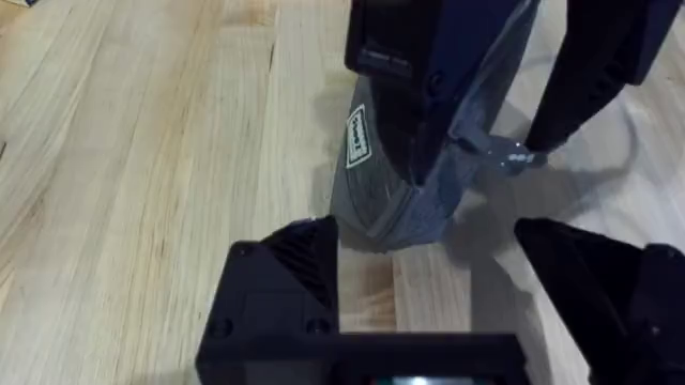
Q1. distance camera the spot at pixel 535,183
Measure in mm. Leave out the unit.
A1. 286

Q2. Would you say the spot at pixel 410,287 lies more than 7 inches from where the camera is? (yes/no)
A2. yes

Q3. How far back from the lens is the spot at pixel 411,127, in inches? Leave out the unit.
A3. 5.2

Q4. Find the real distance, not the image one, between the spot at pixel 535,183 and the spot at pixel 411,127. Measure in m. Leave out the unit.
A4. 0.196

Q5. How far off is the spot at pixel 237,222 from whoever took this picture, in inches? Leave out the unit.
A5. 10.1

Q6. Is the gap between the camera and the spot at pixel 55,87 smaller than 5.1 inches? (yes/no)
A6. no

